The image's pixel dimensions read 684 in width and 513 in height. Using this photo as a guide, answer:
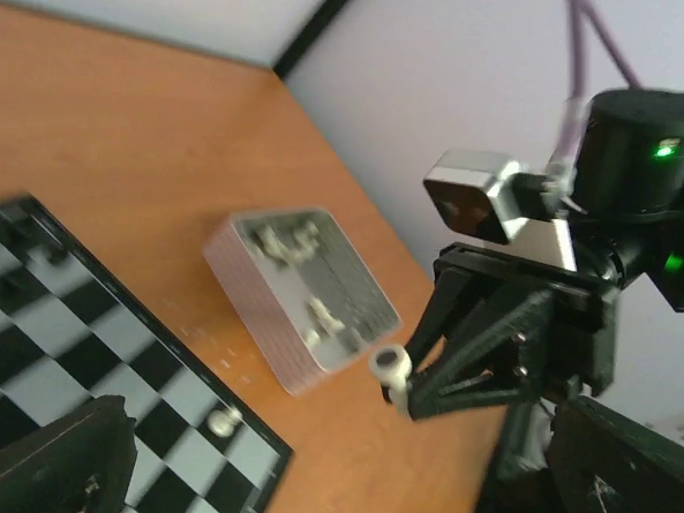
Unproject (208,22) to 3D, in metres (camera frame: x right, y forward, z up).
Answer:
(-0.205, 0.687, 0.358)

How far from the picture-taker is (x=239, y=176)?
0.556 m

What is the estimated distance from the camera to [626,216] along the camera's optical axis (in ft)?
0.824

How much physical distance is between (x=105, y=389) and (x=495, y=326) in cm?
23.7

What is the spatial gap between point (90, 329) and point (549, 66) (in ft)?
2.349

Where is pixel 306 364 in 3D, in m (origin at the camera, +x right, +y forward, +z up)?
(-0.031, 0.388, -0.093)

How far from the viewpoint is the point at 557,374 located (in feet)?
0.759

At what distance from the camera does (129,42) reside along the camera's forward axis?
22.07 inches

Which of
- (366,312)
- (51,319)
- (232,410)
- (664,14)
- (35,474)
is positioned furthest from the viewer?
(664,14)

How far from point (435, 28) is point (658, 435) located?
808 millimetres

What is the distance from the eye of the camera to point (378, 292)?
1.742 ft

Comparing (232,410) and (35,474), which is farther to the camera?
(232,410)

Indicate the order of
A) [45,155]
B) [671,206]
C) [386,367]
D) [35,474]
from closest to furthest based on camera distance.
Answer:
1. [35,474]
2. [386,367]
3. [671,206]
4. [45,155]

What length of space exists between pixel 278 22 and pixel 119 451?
2.738ft

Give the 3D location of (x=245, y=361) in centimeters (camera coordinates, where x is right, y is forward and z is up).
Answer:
(-8.5, 39.3, -9.2)

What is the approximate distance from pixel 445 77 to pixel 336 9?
0.785 ft

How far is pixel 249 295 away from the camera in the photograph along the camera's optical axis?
408 mm

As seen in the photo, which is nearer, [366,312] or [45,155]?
[45,155]

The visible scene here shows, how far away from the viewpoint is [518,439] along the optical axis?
0.643 metres

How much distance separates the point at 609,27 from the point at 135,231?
0.694 m

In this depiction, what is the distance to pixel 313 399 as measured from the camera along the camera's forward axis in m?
0.423

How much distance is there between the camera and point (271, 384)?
0.398 meters

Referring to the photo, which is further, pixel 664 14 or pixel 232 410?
pixel 664 14
